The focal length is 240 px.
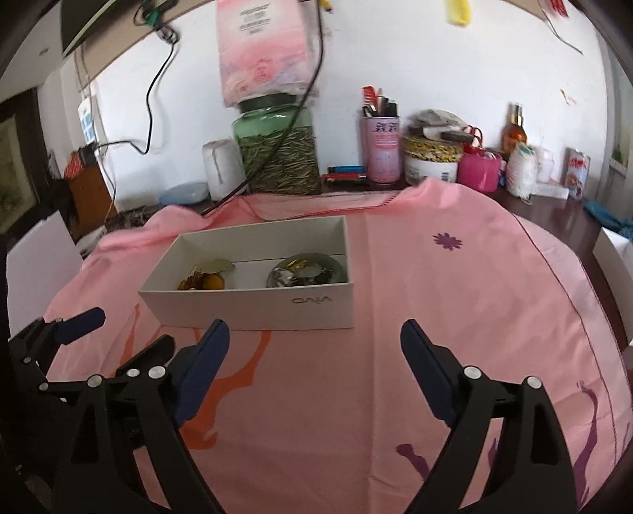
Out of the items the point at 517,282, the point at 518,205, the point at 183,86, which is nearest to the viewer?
the point at 517,282

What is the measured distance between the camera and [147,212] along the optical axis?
48.7 centimetres

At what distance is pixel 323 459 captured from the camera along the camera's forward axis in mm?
104

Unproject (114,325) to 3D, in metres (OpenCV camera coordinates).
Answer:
(-0.230, 0.077, 0.203)

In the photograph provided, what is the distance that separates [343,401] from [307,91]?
329 mm

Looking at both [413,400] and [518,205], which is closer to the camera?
[413,400]

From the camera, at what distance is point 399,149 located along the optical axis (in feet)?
1.19

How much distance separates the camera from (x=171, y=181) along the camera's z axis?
49.9 centimetres

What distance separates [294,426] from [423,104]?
19.46 inches

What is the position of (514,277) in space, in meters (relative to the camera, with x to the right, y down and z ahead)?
(0.201, 0.019, 0.183)

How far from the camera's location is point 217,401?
139mm

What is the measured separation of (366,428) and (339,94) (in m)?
0.47

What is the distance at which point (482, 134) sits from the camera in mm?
354

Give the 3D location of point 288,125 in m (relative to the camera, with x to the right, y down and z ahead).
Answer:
(-0.035, -0.180, 0.292)

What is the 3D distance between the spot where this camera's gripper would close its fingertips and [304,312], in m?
0.04

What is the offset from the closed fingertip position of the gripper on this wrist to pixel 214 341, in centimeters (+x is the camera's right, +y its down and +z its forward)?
(-4.4, -0.1, -3.6)

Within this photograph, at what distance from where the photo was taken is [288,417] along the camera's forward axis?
0.13 meters

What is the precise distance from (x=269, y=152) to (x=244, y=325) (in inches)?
9.32

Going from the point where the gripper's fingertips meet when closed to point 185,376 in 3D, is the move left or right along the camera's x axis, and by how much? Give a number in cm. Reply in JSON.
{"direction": "left", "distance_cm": 4.4}

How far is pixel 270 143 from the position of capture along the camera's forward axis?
301 millimetres

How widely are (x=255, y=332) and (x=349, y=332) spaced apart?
0.07m

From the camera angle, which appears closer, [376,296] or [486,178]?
[376,296]

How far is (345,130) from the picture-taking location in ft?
1.33

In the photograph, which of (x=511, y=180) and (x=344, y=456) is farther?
(x=511, y=180)

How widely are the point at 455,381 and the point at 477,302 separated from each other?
142 millimetres

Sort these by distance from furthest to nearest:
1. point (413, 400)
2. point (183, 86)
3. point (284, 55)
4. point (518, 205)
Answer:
point (183, 86), point (518, 205), point (284, 55), point (413, 400)

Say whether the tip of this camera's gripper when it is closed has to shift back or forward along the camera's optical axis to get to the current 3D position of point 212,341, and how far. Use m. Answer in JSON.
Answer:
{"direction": "back", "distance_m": 0.038}
